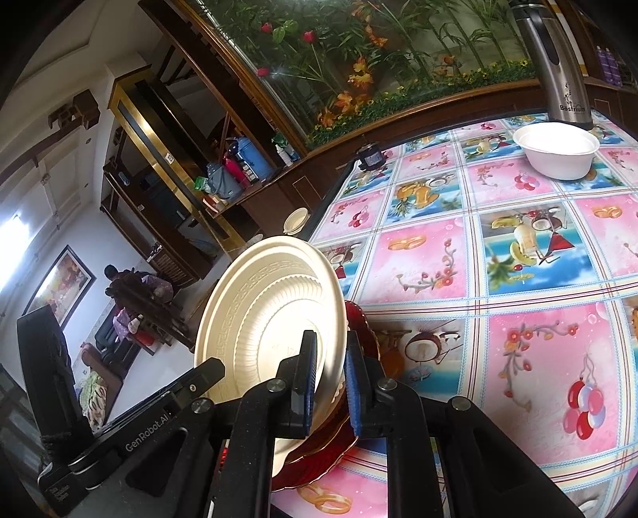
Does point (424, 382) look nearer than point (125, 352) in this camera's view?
Yes

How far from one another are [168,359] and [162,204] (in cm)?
303.5

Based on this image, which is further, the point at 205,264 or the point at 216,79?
the point at 205,264

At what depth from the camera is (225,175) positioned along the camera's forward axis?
1624 millimetres

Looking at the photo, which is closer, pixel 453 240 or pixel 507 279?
pixel 507 279

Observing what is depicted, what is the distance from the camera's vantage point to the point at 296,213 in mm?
1168

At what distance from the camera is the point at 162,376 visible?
2069mm

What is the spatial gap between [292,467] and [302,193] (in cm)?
154.5

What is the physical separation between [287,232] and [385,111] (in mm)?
831

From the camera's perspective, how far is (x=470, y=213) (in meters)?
0.267

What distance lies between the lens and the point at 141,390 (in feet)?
7.022

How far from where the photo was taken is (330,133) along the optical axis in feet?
4.155

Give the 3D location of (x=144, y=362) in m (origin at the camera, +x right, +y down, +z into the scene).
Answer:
(-2.603, 1.267, 2.659)

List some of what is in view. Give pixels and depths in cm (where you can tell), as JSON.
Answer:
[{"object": "table", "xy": [479, 259], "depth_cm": 21.9}, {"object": "steel thermos", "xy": [558, 64]}, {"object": "red plate", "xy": [359, 331]}]

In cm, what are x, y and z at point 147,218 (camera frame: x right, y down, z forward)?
(-259.9, -80.6, 283.1)

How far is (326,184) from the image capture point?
1.498 metres

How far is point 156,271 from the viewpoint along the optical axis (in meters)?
3.628

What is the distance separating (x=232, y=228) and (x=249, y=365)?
2058mm
